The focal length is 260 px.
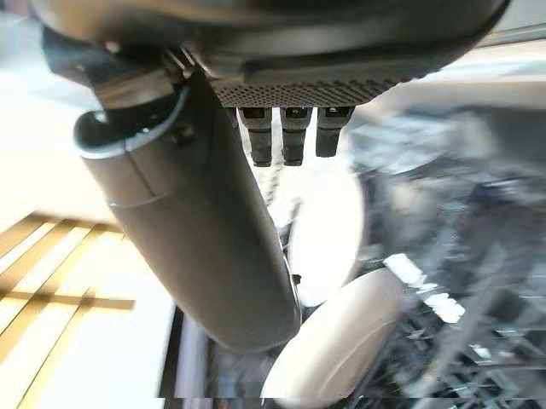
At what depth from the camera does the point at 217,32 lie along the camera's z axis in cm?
4.2

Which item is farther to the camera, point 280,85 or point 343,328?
point 343,328

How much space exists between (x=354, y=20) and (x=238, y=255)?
0.181 feet

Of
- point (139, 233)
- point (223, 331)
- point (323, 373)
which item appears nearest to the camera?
point (139, 233)

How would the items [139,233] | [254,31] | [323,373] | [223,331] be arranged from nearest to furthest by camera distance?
[254,31] → [139,233] → [223,331] → [323,373]

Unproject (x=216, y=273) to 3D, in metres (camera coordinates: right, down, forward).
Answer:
(-0.015, 0.016, 0.069)

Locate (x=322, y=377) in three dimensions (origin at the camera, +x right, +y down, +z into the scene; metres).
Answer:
(0.050, 0.163, 0.258)

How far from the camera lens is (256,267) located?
7.5cm

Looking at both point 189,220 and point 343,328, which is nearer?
point 189,220

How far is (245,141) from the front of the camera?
0.524ft

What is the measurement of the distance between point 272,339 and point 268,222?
0.05 metres

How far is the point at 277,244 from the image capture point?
91 millimetres

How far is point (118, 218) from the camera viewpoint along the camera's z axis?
6.2 centimetres

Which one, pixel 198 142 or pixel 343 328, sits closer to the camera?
pixel 198 142

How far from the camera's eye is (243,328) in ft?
0.28

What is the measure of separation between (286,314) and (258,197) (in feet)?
0.16

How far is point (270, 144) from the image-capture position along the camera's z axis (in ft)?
0.49

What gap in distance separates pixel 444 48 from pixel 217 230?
0.06 meters

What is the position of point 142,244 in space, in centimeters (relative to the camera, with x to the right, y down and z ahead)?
(-3.3, 0.8, 6.6)

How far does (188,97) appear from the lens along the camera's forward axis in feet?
0.16

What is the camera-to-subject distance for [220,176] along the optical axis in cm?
5.8

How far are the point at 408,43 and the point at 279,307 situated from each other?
3.16 inches

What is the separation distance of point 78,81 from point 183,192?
27 mm
